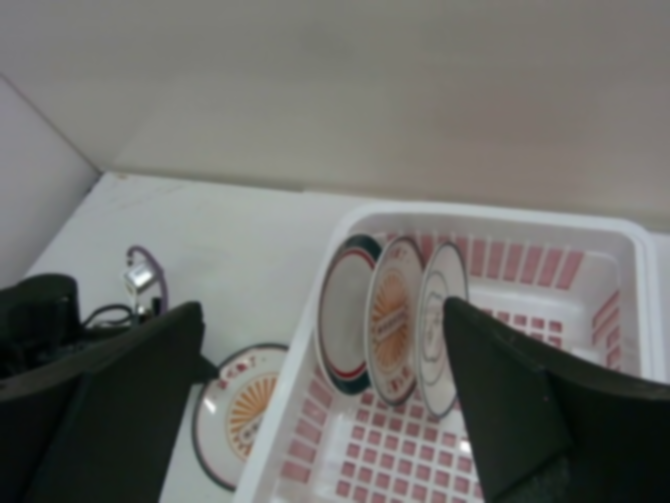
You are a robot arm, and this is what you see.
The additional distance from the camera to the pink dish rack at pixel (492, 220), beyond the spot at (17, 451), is 37.4 cm.
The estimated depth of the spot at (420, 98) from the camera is 50.2 cm.
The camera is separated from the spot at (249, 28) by 49.3 cm.
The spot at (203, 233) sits 72.4 cm from the camera.
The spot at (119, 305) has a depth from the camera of 65.3 cm.
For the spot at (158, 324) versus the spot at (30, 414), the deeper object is the spot at (158, 324).
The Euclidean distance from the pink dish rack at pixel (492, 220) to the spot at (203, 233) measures 49.1 cm.
